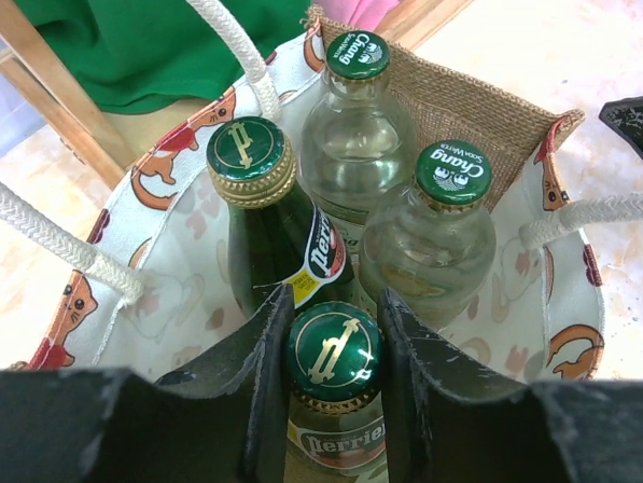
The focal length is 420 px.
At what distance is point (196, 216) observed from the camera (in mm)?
218

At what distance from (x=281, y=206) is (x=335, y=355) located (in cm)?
6.7

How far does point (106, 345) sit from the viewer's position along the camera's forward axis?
0.173 meters

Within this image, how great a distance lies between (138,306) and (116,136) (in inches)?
7.99

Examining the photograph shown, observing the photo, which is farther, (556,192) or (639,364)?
(639,364)

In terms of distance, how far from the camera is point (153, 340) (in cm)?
20.8

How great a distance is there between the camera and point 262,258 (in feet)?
0.566

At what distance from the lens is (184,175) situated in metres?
0.203

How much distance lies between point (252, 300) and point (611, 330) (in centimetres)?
24.4

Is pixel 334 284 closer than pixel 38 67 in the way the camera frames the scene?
Yes

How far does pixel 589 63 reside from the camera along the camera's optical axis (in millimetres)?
377

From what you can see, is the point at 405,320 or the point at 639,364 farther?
the point at 639,364

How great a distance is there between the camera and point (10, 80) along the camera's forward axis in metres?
0.352

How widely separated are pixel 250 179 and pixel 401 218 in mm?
73

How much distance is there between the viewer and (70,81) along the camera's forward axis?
0.282 m

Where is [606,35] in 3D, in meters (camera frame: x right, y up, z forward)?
(0.273, 0.197, 0.390)

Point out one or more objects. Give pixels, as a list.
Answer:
- clear Chang bottle [357,114]
- white rope handles [60,238]

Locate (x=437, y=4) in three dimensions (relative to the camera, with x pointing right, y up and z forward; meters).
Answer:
(0.104, 0.211, 0.371)
